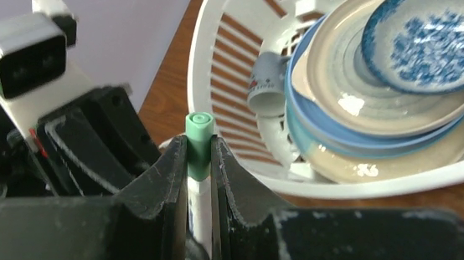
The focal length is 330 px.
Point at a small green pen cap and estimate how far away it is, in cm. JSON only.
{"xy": [198, 124], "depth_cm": 13.9}
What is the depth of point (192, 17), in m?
0.811
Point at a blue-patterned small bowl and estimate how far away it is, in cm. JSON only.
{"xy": [412, 39], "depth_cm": 34.6}
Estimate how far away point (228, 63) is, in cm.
57.0
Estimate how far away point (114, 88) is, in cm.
21.9
